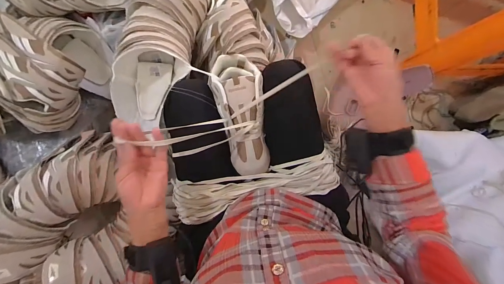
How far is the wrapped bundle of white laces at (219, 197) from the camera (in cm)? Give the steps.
Edge pixels: (174, 203), (336, 169)
Actual size: about 34.0 cm
Size in the image = sqrt((336 - 174)^2 + (203 - 169)^2) = 166 px
Focal length: about 240 px
Depth = focal length * actual size / size in the image = 240 * 34.0 / 166 = 49.2 cm
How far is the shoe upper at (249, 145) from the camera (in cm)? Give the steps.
Edge pixels: (233, 54), (245, 175)
Actual size: about 25.2 cm
Size in the image = sqrt((245 - 233)^2 + (175 - 54)^2) = 122 px
Depth = focal length * actual size / size in the image = 240 * 25.2 / 122 = 49.6 cm
